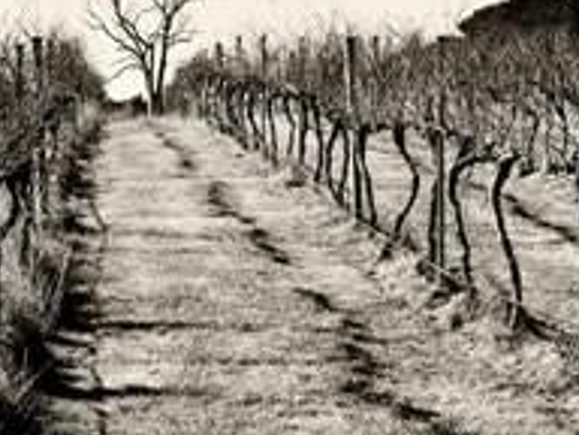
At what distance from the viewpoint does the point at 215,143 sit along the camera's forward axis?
33027mm

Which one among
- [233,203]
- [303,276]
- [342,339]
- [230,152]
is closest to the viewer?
[342,339]

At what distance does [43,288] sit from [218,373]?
201cm

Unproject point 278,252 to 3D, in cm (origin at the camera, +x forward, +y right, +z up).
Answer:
(1617, -10, -33)

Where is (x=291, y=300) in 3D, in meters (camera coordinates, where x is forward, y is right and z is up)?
(13.18, 0.01, -0.63)

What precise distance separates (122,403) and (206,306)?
3.45 metres

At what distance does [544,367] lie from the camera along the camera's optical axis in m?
9.90

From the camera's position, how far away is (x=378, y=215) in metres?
18.1

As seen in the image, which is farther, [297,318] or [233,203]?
[233,203]

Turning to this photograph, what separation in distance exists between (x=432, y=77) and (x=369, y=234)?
2138mm

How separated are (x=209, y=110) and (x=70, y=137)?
13.5 meters

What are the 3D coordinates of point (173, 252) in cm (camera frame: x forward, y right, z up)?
(1624, -110, -33)

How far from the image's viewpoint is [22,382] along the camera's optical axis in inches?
373

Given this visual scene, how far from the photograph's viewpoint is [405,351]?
11.0 m

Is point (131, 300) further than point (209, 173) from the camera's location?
No

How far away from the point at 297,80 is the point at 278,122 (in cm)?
908

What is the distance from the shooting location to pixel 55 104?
21039 mm

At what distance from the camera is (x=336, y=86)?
883 inches

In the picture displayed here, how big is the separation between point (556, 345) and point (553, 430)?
5.44 ft

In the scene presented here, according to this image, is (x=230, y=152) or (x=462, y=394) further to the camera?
(x=230, y=152)

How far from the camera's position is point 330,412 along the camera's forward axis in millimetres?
9317

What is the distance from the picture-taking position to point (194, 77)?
47156 mm

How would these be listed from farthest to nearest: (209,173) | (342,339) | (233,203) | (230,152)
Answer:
(230,152)
(209,173)
(233,203)
(342,339)
